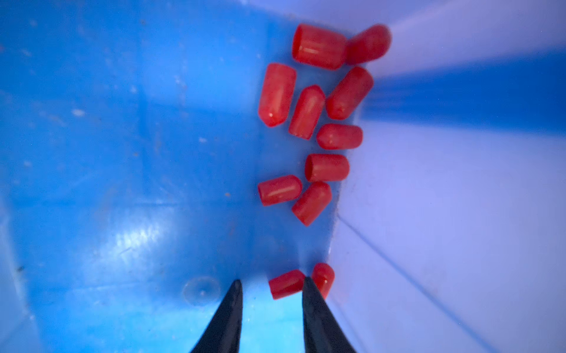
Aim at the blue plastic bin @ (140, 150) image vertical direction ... up
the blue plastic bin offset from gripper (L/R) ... 1.9 inches to the left
